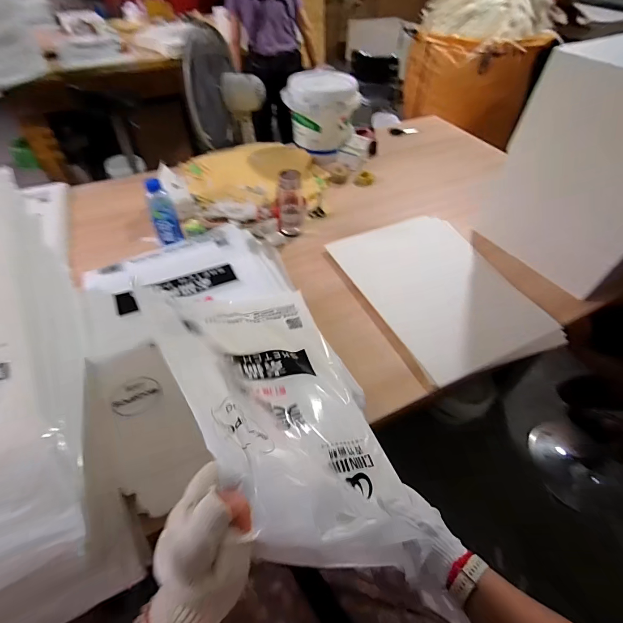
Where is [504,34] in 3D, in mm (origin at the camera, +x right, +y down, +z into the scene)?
(1007, -1444, 1862)

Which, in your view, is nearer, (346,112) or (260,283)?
(260,283)

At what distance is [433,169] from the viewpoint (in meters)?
1.662

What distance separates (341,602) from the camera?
1.622ft

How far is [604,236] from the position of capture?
94.5cm

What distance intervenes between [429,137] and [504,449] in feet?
4.479

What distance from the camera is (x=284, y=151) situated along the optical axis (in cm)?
139.0

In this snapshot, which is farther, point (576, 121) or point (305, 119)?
point (305, 119)

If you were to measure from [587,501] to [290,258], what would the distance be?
4.354ft

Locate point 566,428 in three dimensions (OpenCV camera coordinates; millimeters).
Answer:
(1094, 500, 1530)

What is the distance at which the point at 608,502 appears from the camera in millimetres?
1211

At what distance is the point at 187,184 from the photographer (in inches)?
47.70

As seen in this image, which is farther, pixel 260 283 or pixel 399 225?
pixel 399 225

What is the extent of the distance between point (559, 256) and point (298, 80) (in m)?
1.054

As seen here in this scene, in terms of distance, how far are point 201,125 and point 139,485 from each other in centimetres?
124.2

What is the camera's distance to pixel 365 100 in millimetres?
2367

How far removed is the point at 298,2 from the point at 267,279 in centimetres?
209.2

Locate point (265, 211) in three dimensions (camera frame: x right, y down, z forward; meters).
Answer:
(-0.148, -0.322, 1.148)

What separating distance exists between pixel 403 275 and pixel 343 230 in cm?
24.0

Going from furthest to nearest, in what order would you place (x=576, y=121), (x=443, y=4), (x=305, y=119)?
1. (x=443, y=4)
2. (x=305, y=119)
3. (x=576, y=121)

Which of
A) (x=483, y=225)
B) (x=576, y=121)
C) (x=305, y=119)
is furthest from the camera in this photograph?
(x=483, y=225)

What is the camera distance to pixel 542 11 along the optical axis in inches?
72.07

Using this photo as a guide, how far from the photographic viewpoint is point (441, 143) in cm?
159.5
